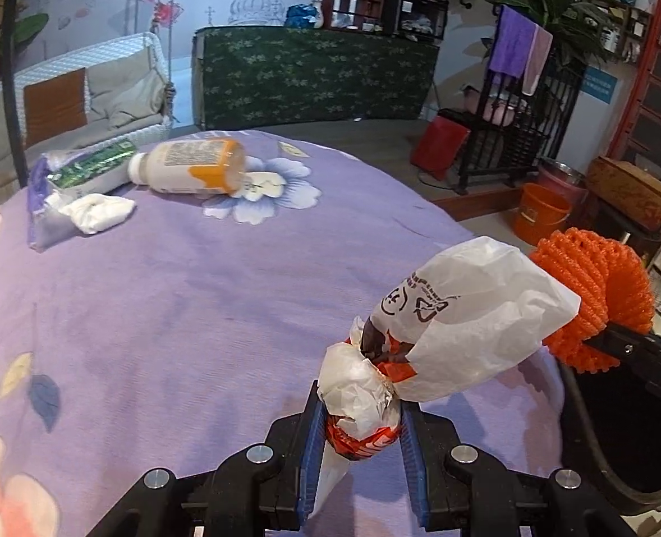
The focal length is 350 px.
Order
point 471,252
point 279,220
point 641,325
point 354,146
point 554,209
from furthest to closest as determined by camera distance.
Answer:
point 354,146 → point 554,209 → point 279,220 → point 641,325 → point 471,252

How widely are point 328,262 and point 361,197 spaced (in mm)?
115

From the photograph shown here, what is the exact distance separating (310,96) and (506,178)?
1391mm

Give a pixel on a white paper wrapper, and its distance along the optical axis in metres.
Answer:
(453, 331), 0.084 metres

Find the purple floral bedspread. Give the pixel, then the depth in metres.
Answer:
(167, 308), 0.225 metres

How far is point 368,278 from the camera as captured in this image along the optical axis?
0.255 metres

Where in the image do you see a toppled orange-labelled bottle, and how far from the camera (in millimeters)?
(195, 168), 315 millimeters

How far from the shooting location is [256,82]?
1.948m

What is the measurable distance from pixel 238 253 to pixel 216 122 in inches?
80.99

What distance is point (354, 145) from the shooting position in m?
1.953

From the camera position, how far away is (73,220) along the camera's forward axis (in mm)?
285

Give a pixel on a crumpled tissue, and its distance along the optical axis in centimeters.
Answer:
(100, 213), 30.0 centimeters

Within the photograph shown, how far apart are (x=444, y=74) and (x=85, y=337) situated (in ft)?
9.915

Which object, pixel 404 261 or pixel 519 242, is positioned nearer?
pixel 404 261

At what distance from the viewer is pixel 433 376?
8.8cm

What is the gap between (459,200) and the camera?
1544mm

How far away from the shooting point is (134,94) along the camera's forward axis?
46.31 inches

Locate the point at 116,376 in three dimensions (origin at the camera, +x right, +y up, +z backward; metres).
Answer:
(-0.131, -0.060, -0.172)

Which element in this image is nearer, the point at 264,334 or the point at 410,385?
the point at 410,385

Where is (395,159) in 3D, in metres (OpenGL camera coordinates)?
(0.353, 0.617, -1.839)

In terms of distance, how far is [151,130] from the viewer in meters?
1.112

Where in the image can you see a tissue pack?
(77, 174)
